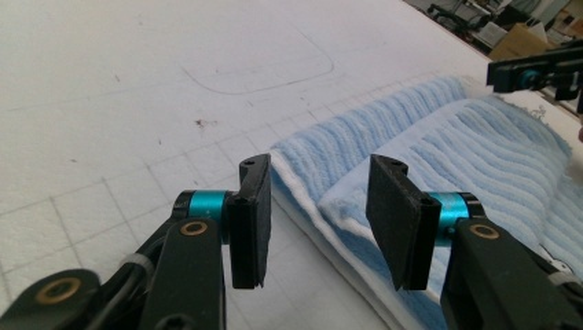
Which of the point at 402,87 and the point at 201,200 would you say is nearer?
the point at 201,200

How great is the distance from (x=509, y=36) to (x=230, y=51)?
10.110 ft

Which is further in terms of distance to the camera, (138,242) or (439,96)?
(439,96)

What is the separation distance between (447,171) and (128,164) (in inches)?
8.20

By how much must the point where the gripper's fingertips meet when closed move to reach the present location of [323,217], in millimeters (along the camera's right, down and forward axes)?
(7, 20, 41)

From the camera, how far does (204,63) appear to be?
0.218 meters

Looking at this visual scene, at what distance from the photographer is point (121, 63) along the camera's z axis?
0.619ft

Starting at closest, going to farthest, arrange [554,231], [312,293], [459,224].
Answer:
[459,224], [312,293], [554,231]

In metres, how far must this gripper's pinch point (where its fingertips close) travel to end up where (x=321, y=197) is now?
0.054

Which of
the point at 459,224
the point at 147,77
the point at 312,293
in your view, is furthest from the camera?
the point at 147,77

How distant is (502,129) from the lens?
0.889 feet

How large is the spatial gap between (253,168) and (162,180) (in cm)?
7.4

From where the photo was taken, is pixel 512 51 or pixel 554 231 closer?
pixel 554 231

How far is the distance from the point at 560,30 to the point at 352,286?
14.424 ft

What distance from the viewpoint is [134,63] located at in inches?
7.59

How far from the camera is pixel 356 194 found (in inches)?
6.74

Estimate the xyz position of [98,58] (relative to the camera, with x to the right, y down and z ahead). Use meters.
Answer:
(-0.121, -0.067, 0.185)

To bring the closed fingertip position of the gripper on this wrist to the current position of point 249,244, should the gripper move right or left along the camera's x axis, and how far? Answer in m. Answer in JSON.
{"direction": "left", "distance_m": 0.020}

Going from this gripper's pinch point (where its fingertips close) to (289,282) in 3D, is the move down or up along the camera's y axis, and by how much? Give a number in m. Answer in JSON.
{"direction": "down", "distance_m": 0.045}

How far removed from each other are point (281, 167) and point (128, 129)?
8.3 cm

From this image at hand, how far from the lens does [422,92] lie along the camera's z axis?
27.5cm

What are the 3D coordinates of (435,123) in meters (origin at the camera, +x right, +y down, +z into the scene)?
(0.124, -0.036, 0.257)

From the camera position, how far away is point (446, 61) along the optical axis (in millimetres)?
406

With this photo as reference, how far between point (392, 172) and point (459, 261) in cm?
3.1

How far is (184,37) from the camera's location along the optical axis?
0.232m

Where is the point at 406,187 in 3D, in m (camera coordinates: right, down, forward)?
(0.031, 0.006, 0.080)

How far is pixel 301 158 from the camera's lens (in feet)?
0.566
